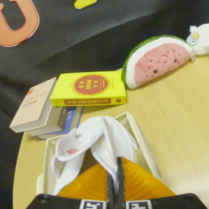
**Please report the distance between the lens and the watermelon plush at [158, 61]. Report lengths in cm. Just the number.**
51.8

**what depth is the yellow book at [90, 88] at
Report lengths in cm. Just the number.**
57.1

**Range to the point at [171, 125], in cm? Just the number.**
40.9

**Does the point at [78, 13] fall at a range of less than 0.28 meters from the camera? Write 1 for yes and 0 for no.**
0

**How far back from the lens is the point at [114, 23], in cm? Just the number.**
68.5

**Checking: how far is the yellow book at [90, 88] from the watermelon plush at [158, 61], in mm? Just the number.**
268

